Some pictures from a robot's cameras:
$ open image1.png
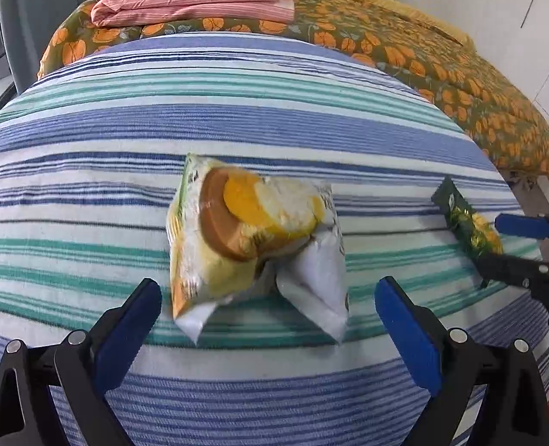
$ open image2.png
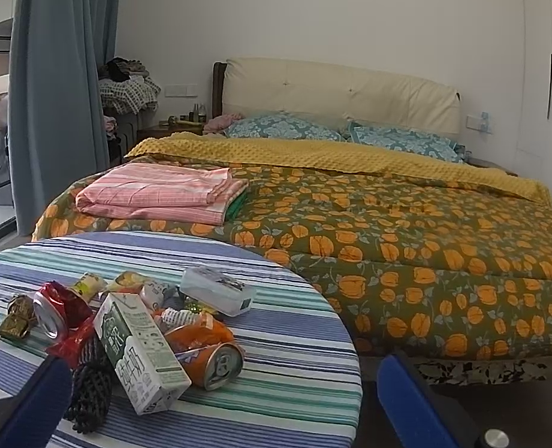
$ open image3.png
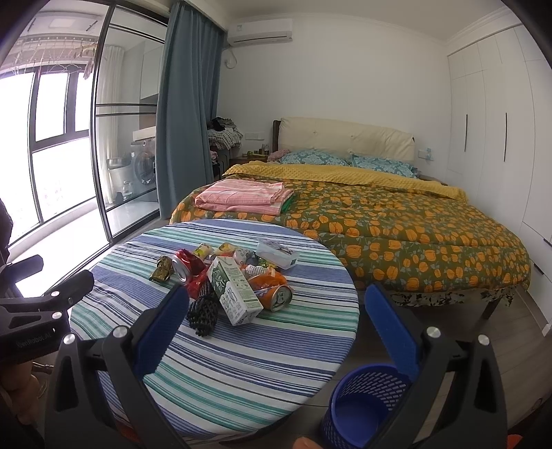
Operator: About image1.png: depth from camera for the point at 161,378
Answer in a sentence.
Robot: From where the picture was taken, the point at 161,378 is about 95 mm away.
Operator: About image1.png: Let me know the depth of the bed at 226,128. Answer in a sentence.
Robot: From where the picture was taken, the bed at 226,128 is about 188 mm away.
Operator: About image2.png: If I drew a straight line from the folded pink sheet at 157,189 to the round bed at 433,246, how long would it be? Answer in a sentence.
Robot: In the real scene, the folded pink sheet at 157,189 and the round bed at 433,246 are separated by 610 mm, point to point.
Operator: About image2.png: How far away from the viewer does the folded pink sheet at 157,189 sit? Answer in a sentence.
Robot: From the look of it, the folded pink sheet at 157,189 is 770 mm from the camera.
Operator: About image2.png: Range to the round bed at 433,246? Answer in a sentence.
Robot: The distance from the camera to the round bed at 433,246 comes out to 745 mm.
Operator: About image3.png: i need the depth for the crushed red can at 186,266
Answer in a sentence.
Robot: Relative to the camera, the crushed red can at 186,266 sits at a depth of 372 mm.
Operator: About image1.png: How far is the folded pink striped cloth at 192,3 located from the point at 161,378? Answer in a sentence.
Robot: Measured in 3D, the distance from the folded pink striped cloth at 192,3 to the point at 161,378 is 471 mm.
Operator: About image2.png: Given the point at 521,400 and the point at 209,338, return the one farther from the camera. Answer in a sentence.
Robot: Comparing the point at 521,400 with the point at 209,338, the object at greater depth is the point at 521,400.
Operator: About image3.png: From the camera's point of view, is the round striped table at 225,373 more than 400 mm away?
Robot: Nope.
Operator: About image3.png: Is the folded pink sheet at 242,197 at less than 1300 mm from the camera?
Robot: Yep.
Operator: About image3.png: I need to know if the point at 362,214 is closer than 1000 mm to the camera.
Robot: Yep.
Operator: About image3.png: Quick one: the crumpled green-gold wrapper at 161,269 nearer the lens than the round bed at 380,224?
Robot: Yep.
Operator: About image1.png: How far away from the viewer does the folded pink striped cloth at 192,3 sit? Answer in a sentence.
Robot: The photo places the folded pink striped cloth at 192,3 at a depth of 296 mm.
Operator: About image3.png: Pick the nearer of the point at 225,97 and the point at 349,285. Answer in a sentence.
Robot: Comparing the point at 225,97 with the point at 349,285, the nearer to the camera is the point at 349,285.
